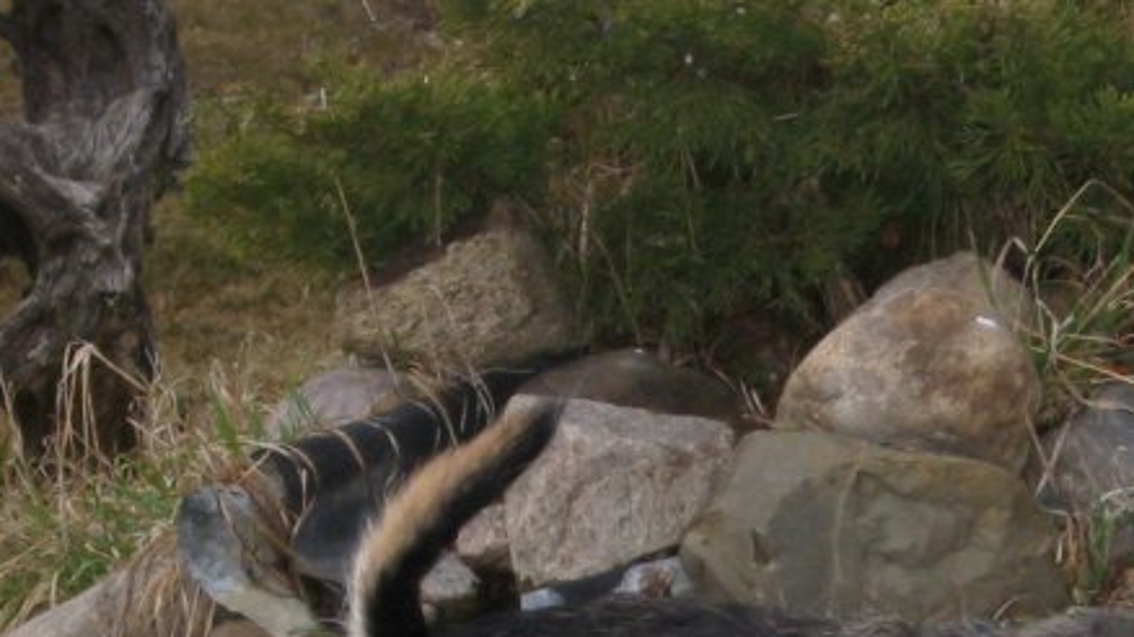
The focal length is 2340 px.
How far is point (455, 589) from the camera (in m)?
5.723
